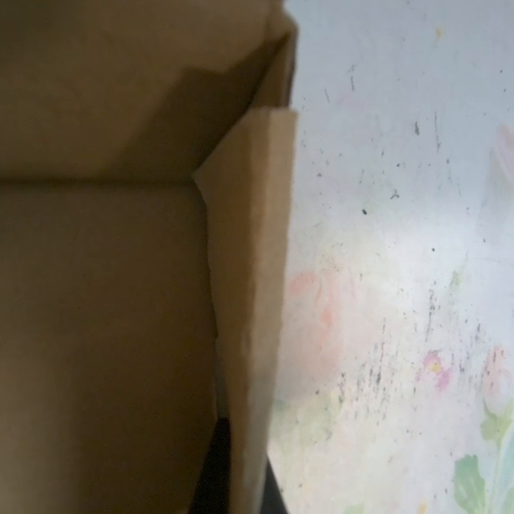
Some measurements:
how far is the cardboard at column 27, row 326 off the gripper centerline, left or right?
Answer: The lateral offset of the cardboard at column 27, row 326 from the gripper fingertips is 2.0 in to the left.
